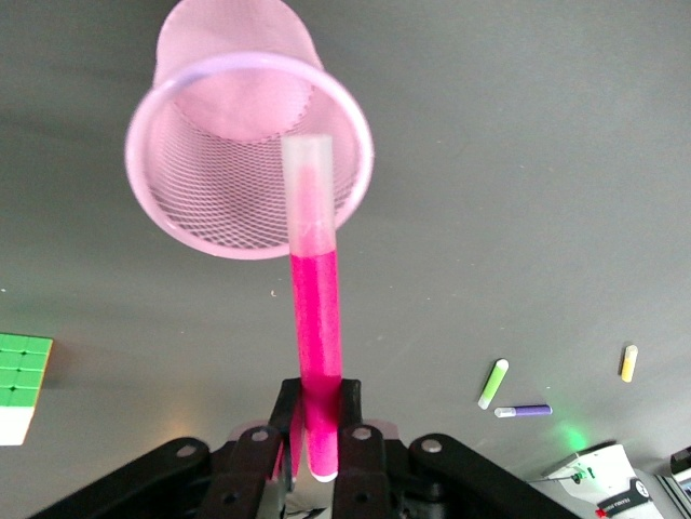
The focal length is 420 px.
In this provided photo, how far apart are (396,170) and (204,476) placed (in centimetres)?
23.3

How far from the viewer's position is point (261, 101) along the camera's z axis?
233 millimetres

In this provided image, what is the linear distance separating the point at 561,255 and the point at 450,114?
0.227 metres

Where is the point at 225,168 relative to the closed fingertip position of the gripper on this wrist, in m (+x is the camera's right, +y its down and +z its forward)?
(-0.056, -0.113, 0.058)

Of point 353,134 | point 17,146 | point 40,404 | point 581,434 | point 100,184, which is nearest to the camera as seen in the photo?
point 353,134

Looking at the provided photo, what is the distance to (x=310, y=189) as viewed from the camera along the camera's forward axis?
121 mm

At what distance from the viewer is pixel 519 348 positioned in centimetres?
55.1

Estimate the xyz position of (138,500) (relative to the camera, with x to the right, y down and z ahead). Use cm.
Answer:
(-4.7, 5.3, 9.3)

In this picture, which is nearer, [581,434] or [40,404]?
[40,404]

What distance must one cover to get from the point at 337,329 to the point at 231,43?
10.4 cm

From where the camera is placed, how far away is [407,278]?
0.386 metres

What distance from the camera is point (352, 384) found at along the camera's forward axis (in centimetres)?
15.5

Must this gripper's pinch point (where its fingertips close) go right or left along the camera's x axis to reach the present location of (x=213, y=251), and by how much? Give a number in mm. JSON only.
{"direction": "left", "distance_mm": 48}

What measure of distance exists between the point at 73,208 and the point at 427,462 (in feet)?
0.844

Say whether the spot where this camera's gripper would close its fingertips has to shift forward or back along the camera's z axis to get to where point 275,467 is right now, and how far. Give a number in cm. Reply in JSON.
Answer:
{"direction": "back", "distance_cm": 5.7}

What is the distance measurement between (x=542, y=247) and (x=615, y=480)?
0.996m

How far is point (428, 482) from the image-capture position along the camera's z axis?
0.104m

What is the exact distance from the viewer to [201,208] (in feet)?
0.618

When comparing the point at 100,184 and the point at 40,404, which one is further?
the point at 40,404

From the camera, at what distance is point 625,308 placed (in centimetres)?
54.0

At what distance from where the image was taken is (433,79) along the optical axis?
0.825ft

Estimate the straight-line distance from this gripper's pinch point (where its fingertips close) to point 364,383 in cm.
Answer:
36.4

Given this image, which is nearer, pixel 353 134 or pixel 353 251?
pixel 353 134

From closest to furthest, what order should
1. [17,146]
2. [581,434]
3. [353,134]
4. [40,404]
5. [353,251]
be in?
[353,134] → [17,146] → [353,251] → [40,404] → [581,434]

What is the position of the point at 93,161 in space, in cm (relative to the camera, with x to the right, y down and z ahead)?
(-14.7, -5.9, 23.8)

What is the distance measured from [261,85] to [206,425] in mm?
419

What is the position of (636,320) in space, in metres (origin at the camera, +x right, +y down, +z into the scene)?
(0.400, 0.078, 0.576)
